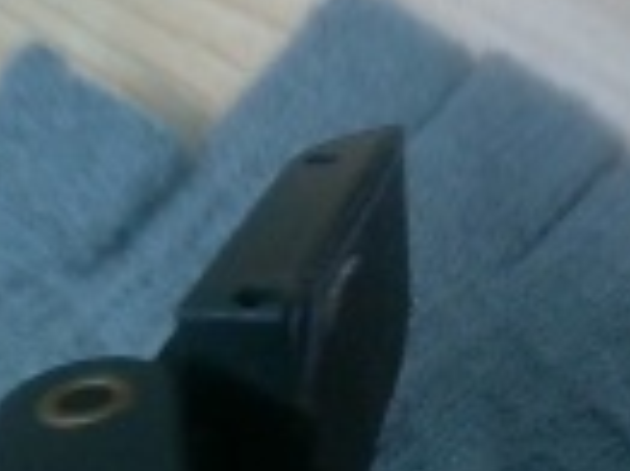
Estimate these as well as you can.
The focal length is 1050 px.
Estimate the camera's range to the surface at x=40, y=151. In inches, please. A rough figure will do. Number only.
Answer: 6
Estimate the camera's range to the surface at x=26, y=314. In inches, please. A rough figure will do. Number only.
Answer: 6
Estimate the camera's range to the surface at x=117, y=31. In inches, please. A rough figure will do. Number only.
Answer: 7
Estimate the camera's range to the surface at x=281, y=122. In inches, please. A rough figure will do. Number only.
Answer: 6
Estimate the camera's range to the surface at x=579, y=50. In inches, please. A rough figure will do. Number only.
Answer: 6
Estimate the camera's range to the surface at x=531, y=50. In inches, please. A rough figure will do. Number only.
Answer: 6
